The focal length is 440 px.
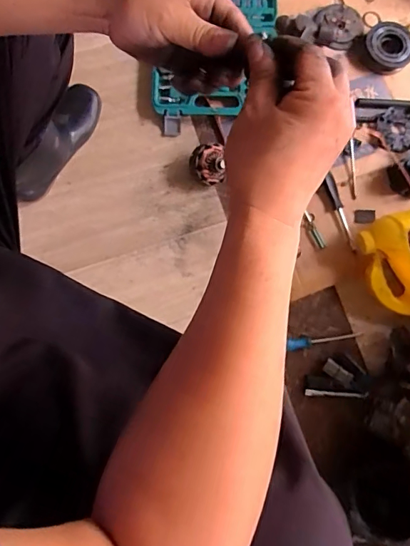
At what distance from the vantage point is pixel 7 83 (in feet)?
1.372

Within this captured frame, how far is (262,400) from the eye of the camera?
0.875 ft

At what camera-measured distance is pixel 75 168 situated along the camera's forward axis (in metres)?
0.826

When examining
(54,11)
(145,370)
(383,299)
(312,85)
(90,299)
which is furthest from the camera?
(383,299)

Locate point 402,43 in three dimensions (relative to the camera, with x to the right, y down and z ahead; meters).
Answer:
(0.416, -0.482, 0.864)

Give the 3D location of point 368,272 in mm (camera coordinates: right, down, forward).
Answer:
(290, -6, 810)

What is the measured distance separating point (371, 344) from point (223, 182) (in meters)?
0.403

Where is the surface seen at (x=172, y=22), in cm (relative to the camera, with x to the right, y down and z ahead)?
(-2.3, -17.8, 28.9)

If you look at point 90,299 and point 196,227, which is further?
point 196,227

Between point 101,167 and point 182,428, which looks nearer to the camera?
point 182,428

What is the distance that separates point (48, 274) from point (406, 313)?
619 millimetres

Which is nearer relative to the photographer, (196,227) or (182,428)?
(182,428)

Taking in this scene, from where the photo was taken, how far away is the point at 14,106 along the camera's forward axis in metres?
0.448

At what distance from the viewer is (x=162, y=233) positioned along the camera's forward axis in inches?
32.89

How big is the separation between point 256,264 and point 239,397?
0.242ft

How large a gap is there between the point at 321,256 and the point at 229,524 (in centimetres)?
64.7

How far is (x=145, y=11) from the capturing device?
0.284 meters

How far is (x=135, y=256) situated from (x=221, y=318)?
0.573 m

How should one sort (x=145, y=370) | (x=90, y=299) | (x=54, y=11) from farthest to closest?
(x=90, y=299), (x=145, y=370), (x=54, y=11)

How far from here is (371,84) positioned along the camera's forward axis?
2.881 ft

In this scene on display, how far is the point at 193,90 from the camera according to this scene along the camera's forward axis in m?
0.345

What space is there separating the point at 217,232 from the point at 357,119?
14.67 inches

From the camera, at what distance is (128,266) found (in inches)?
32.34
